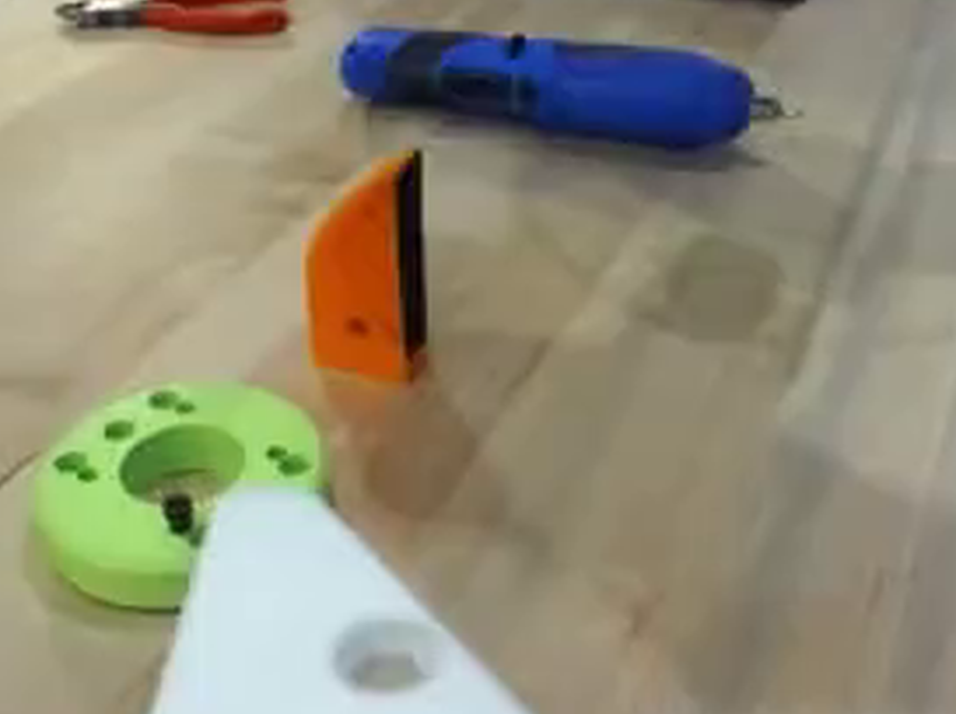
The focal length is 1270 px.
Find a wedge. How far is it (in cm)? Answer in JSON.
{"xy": [369, 267], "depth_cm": 44.5}
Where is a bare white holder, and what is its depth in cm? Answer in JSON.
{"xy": [323, 712], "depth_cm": 11.8}
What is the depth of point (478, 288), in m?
0.519
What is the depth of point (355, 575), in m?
0.142
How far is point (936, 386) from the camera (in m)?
0.473
